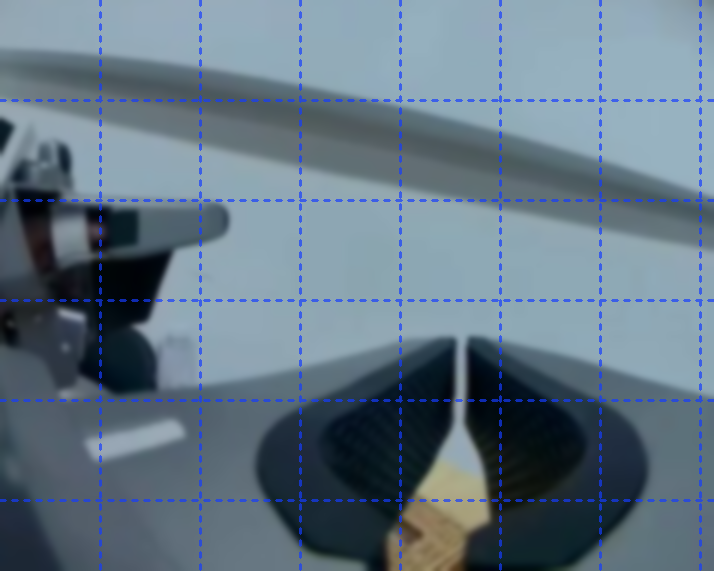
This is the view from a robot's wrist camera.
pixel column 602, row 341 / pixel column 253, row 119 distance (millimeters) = 1264
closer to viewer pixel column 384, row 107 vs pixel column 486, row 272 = pixel column 384, row 107
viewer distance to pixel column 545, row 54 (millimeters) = 577
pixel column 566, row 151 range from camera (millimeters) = 613
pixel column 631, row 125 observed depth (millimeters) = 570
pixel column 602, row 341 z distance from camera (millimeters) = 796
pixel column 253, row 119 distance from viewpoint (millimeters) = 824
